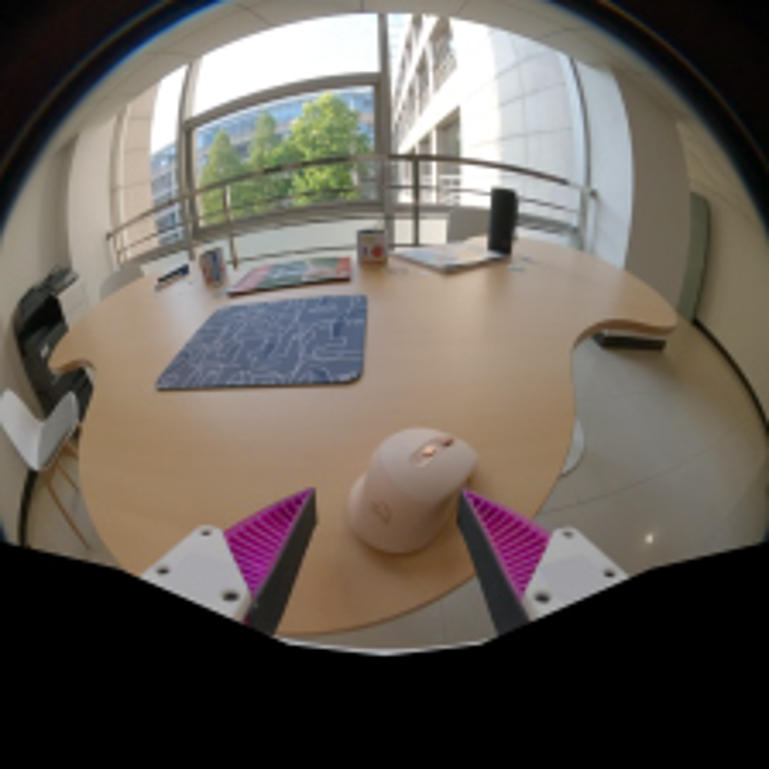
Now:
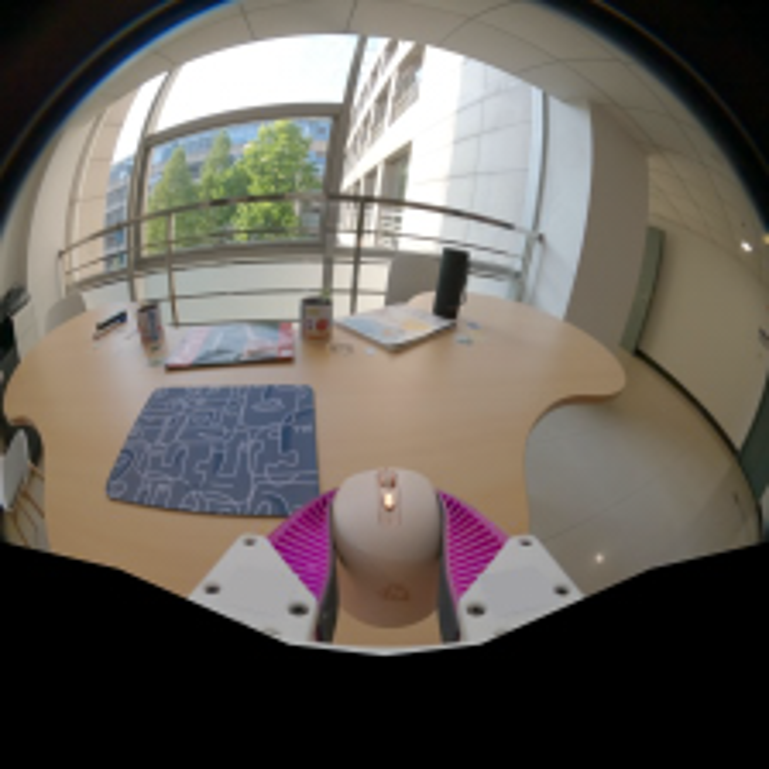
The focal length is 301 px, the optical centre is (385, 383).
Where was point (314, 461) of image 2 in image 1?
[361, 344]
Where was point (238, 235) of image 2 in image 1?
[296, 200]
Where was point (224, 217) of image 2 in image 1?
[280, 188]
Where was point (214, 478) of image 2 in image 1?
[265, 360]
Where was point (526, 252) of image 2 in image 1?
[582, 207]
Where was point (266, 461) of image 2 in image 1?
[315, 345]
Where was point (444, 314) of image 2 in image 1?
[499, 249]
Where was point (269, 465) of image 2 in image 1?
[317, 348]
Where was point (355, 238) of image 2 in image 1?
[412, 194]
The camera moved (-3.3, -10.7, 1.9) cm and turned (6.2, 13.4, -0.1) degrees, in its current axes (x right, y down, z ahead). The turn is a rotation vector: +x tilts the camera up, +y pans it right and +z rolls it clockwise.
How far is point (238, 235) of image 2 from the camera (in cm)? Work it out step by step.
Match in image 1: (296, 200)
Lens distortion: too large to triangulate
Estimated depth ≈ 163.8 cm
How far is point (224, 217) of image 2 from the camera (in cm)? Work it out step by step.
Match in image 1: (280, 188)
Lens distortion: too large to triangulate
Estimated depth ≈ 153.6 cm
